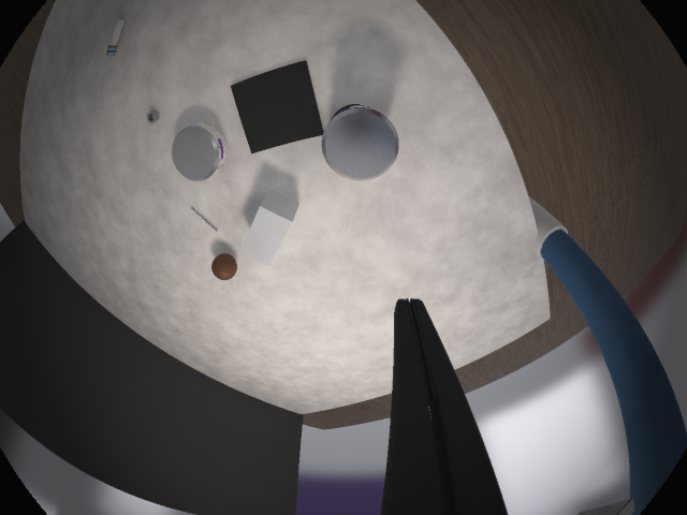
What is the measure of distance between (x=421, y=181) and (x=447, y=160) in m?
0.052

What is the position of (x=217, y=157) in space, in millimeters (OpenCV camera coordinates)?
(-173, -138, 285)

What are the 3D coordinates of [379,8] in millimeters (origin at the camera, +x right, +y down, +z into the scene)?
(45, -311, 187)

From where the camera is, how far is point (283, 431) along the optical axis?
0.928 meters

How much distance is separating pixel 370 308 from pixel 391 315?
0.056 meters

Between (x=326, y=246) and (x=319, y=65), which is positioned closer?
(x=319, y=65)

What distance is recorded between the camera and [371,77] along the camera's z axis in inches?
9.90

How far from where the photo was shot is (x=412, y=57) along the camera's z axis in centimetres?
23.0

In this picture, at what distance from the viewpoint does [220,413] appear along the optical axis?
76.6 centimetres

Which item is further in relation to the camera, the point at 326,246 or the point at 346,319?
the point at 346,319

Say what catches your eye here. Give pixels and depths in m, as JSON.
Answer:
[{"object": "ball", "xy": [224, 266], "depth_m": 0.395}, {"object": "nut", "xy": [150, 116], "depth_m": 0.255}, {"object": "can", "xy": [360, 143], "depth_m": 0.209}, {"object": "tile", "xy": [278, 107], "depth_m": 0.271}]

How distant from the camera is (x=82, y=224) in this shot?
374 millimetres

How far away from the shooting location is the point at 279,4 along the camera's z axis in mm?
182

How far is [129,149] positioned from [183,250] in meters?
0.233

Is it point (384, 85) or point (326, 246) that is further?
point (326, 246)

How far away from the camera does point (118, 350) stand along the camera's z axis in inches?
22.47

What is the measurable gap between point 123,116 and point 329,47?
0.361 meters

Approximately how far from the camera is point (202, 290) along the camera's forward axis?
495 millimetres
